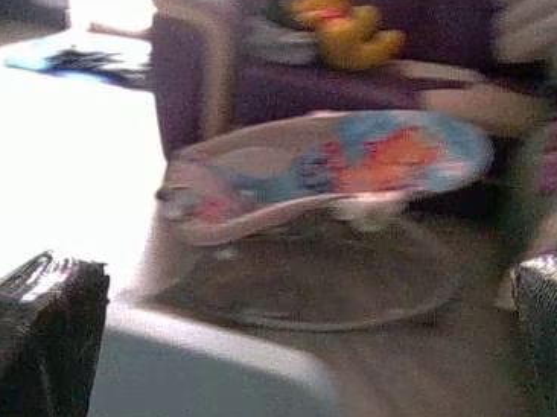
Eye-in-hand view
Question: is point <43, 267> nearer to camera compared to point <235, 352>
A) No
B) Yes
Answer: B)

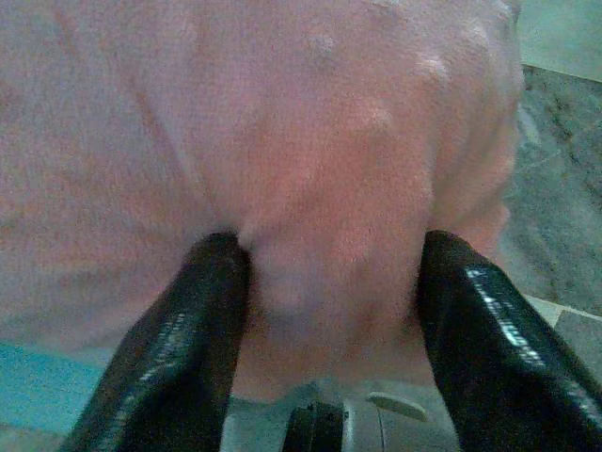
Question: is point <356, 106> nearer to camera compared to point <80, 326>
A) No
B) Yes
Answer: B)

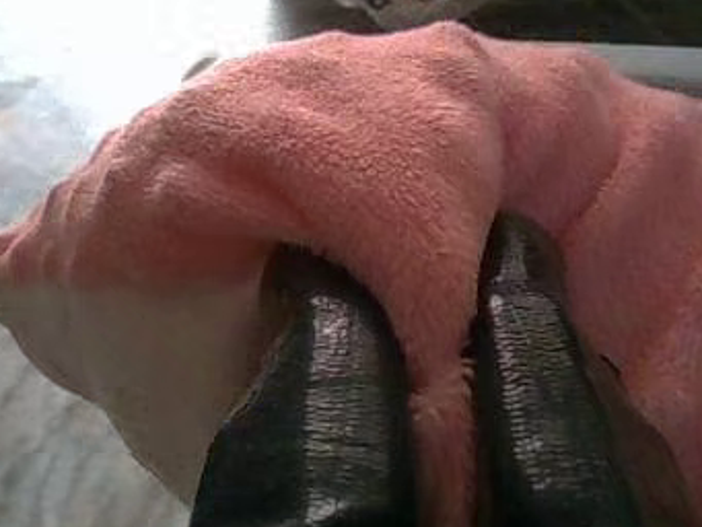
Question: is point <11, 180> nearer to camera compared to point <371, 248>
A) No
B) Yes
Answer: A)

